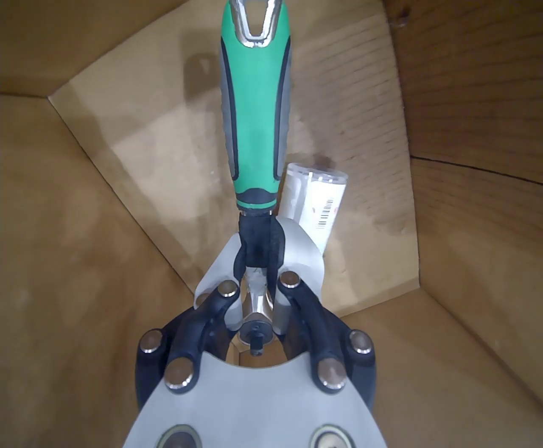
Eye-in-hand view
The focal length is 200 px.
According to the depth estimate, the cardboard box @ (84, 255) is 11.2 centimeters from the camera.
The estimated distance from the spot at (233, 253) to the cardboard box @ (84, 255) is 8.4 centimeters.
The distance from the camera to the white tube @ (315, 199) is 13.4 centimeters.
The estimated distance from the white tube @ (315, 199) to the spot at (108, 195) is 14.6 centimeters.
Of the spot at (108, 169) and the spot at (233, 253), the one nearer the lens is the spot at (233, 253).
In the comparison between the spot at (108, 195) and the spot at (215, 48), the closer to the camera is the spot at (215, 48).
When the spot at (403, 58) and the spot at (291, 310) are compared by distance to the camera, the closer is the spot at (291, 310).
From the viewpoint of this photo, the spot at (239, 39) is 6.5 centimeters away.
